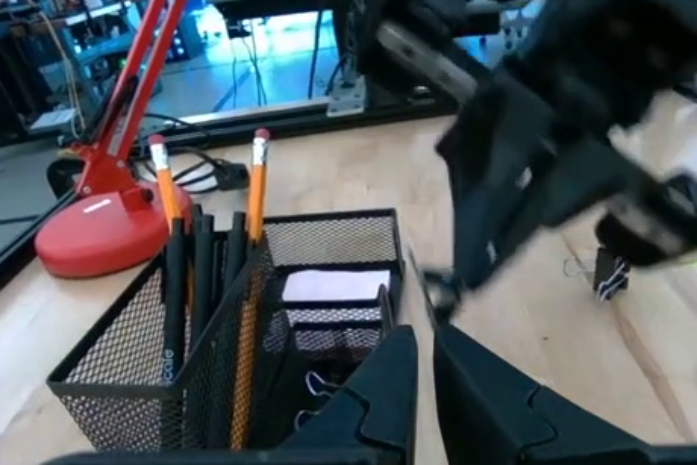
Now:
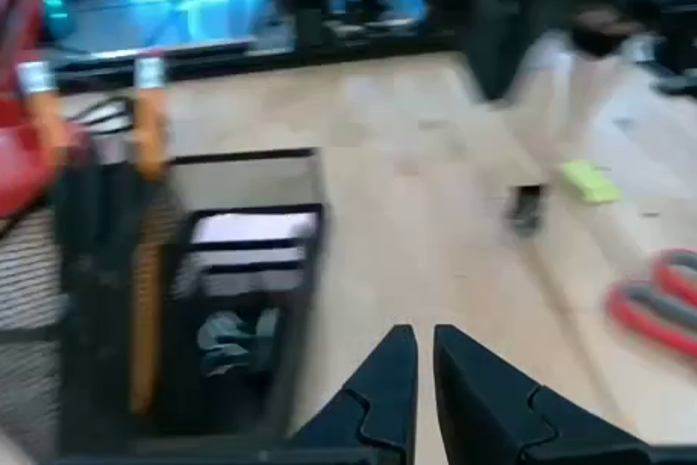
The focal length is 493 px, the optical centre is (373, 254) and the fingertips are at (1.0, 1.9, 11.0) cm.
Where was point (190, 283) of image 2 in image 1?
[279, 340]
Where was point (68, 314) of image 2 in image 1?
[180, 369]
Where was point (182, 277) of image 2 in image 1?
[272, 334]
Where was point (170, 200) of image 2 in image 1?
[264, 262]
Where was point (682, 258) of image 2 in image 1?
out of view
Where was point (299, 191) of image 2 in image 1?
[378, 249]
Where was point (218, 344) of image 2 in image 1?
[306, 400]
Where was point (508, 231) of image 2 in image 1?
[592, 292]
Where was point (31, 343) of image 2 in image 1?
[149, 396]
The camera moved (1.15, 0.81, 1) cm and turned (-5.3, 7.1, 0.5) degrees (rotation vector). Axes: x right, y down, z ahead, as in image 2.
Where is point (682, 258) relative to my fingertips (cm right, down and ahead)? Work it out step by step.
In image 1: out of view, so can't triangulate
Estimated depth: about 28.0 cm
Right of the camera: about 17.8 cm
Down from the camera: about 0.2 cm
Offset = (right, down, depth) - fingertips = (17.8, 0.2, 28.0) - (1.0, 1.9, 11.0) = (16.8, -1.7, 17.0) cm
Is that point where the fingertips would close? no
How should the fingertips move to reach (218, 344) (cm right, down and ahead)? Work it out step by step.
In image 1: (306, 400)
Lens distortion: small
Without the rotation = (306, 400) rotated by (5.3, -7.1, -0.5) degrees = (246, 355)
Disparity in x = 246 - 218 = 28 px
Pixels from centre = 246 - 373 = -127 px
Depth = (focal length * move right - pixels from centre * move ahead) / disparity = (493 * 1.15 - (-127) * 1) / 28 = (566.95 - (-127)) / 28 = 693.95 / 28 = 24.8 cm
Right of the camera = (x - centre x) * depth / focal length = (218 - 373) * 24.8 / 493 = -7.8 cm
Down from the camera = (y - centre y) * depth / focal length = (344 - 254) * 24.8 / 493 = 4.5 cm
Offset = (right, down, depth) - fingertips = (-7.8, 4.5, 24.8) - (1.0, 1.9, 11.0) = (-8.8, 2.6, 13.8) cm
Is that point where the fingertips would close? no
